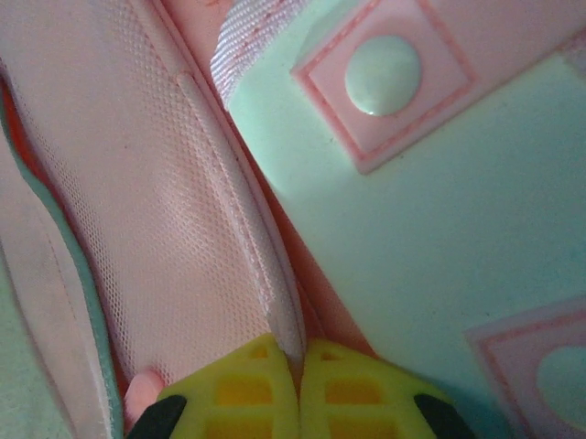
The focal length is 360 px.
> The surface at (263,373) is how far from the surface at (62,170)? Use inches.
4.7 in
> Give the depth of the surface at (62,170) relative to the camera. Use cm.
13.8 cm
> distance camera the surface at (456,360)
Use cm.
6.4 cm
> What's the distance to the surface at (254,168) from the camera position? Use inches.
3.4 in
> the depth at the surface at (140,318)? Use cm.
12.6 cm
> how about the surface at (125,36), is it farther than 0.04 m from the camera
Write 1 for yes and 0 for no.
1
